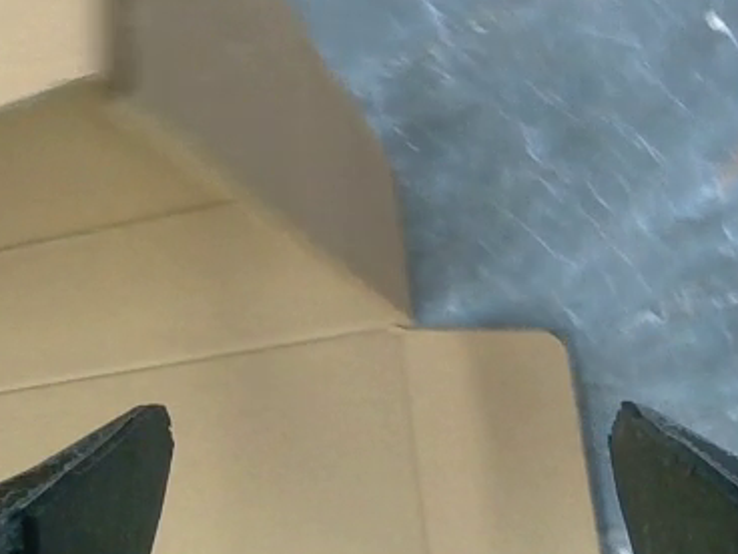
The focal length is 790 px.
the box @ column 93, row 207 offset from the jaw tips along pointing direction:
132 mm
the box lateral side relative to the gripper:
left
